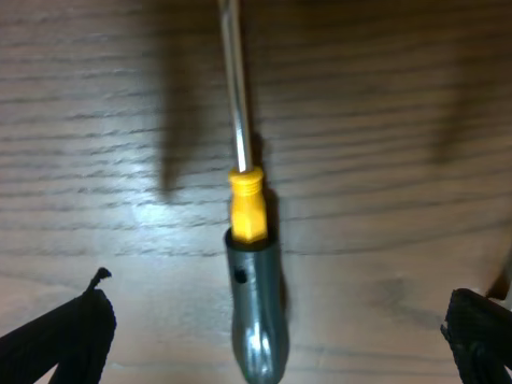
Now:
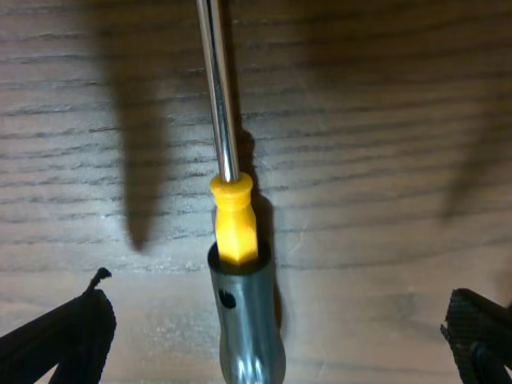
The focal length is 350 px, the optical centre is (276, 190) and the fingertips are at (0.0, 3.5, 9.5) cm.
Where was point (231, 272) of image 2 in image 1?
[244, 249]
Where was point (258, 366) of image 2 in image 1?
[266, 340]
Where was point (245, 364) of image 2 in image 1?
[254, 338]
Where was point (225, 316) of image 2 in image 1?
[237, 291]
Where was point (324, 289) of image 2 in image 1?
[323, 274]
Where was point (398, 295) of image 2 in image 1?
[388, 280]
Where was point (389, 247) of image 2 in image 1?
[378, 234]
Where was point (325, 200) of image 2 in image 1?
[323, 191]
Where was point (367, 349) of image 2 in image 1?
[363, 334]
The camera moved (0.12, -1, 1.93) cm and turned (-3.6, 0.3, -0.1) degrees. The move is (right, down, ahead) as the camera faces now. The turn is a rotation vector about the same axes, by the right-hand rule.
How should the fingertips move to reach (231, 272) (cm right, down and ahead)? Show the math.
Match in image 1: (244, 249)
Lens distortion: small
Without the rotation = (244, 249) rotated by (3.6, -0.3, 0.1) degrees = (242, 227)
Disparity in y = 227 - 272 = -45 px
Pixels from centre = 227 - 190 = 37 px
Depth = (focal length · move down - pixels from centre · move ahead) / disparity = (350 · (-1) - 37 · 1.93) / (-45) = (-350 - 71.41) / (-45) = -421.41 / (-45) = 9.4 cm
Right of the camera = (x - centre x) · depth / focal length = (231 - 276) · 9.4 / 350 = -1.2 cm
Down from the camera = (y - centre y) · depth / focal length = (272 - 190) · 9.4 / 350 = 2.2 cm
Offset = (right, down, depth) - fingertips = (-1.2, 2.2, 9.4) - (0.0, 3.5, 9.5) = (-1.2, -1.3, -0.1) cm
If I closed now, would that point be between the fingertips? maybe
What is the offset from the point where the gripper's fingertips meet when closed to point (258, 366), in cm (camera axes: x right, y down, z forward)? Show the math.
Match in image 1: (266, 340)
Lens distortion: small
Without the rotation = (266, 340) rotated by (3.6, -0.3, 0.1) degrees = (264, 315)
Disparity in y = 315 - 366 = -51 px
Pixels from centre = 315 - 190 = 125 px
Depth = (focal length · move down - pixels from centre · move ahead) / disparity = (350 · (-1) - 125 · 1.93) / (-51) = (-350 - 241.25) / (-51) = -591.25 / (-51) = 11.6 cm
Right of the camera = (x - centre x) · depth / focal length = (258 - 276) · 11.6 / 350 = -0.6 cm
Down from the camera = (y - centre y) · depth / focal length = (366 - 190) · 11.6 / 350 = 5.8 cm
Offset = (right, down, depth) - fingertips = (-0.6, 5.8, 11.6) - (0.0, 3.5, 9.5) = (-0.6, 2.3, 2.1) cm
If I closed now, would that point be between the fingertips? no
